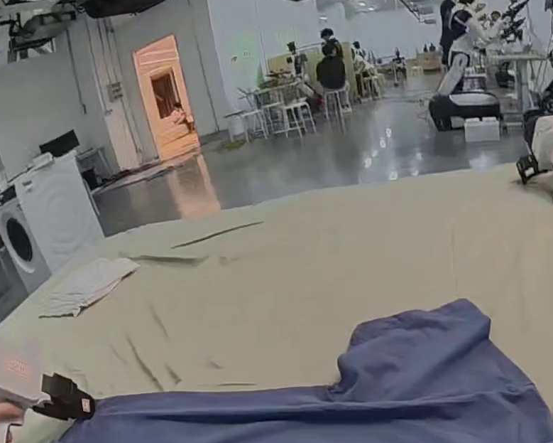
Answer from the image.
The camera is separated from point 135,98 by 768.0cm.
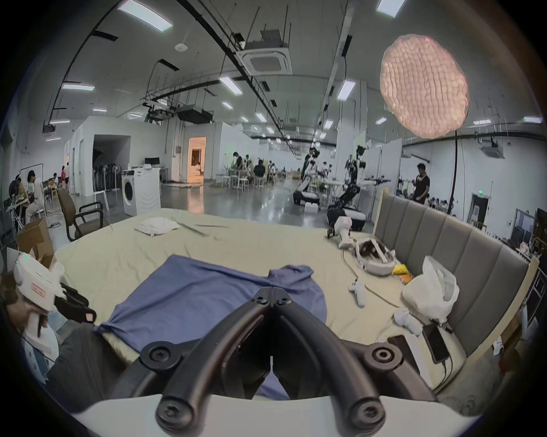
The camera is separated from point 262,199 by 466.8cm.
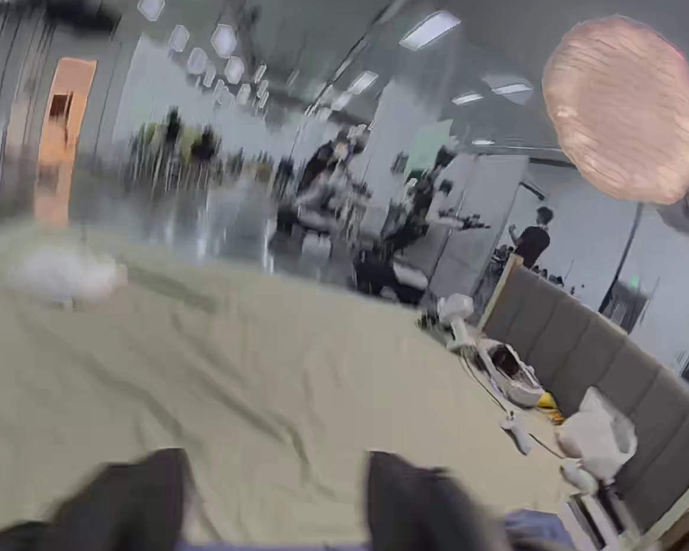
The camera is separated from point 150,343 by 51.6cm.
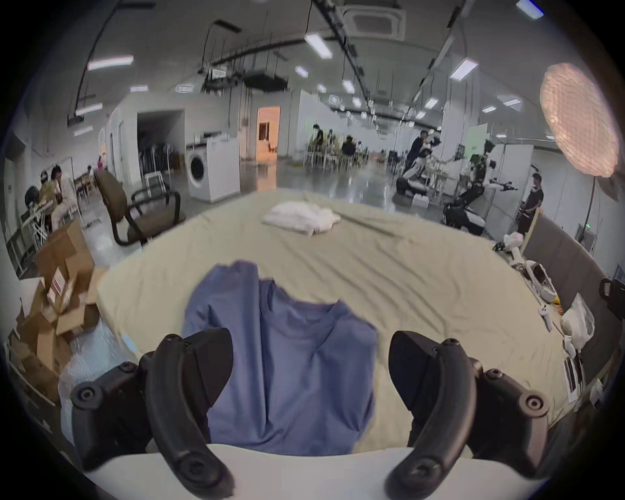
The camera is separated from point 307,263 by 50.4cm.
